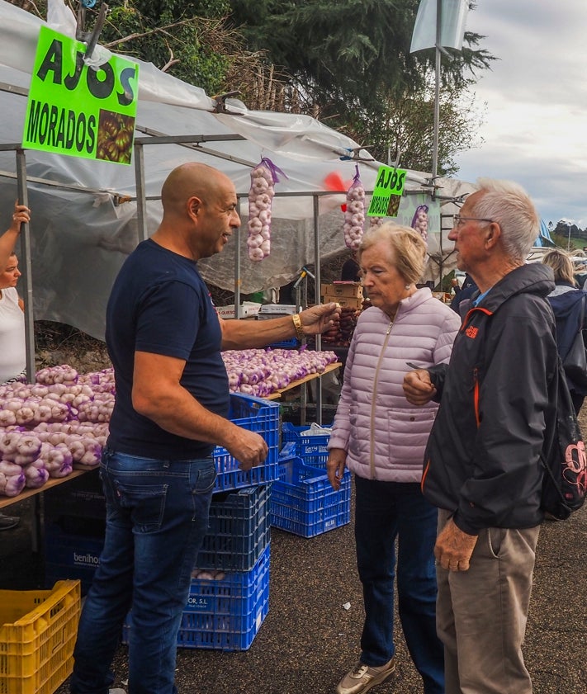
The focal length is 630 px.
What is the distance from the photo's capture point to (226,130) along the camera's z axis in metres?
5.75

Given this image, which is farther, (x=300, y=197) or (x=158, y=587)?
(x=300, y=197)

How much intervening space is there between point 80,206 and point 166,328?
4343mm

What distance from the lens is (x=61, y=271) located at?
6.11 metres

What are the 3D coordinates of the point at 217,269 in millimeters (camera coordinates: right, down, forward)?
(-810, -827, 6734)

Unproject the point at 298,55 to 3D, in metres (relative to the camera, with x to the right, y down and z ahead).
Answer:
(0.13, -7.38, 16.00)

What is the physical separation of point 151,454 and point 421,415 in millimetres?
1067

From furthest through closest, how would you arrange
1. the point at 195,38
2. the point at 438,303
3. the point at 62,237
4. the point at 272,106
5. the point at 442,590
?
the point at 272,106, the point at 195,38, the point at 62,237, the point at 438,303, the point at 442,590

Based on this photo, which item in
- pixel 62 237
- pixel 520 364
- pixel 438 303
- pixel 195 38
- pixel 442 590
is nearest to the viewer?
pixel 520 364

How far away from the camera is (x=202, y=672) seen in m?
2.75

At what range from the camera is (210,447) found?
2.04m

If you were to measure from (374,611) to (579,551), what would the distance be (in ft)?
7.65

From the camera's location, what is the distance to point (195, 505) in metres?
1.97

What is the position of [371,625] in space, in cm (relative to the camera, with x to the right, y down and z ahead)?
(32, 114, 260)

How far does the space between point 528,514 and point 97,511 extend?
2.11 metres

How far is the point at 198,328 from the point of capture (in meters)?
1.88

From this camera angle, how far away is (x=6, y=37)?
2.55m

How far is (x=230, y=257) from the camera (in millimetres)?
6809

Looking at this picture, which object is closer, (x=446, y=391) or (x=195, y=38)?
(x=446, y=391)

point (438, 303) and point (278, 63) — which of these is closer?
point (438, 303)

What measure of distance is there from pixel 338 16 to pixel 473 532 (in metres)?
16.2

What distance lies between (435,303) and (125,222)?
3887 millimetres

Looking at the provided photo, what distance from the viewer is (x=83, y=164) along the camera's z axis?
5367 mm
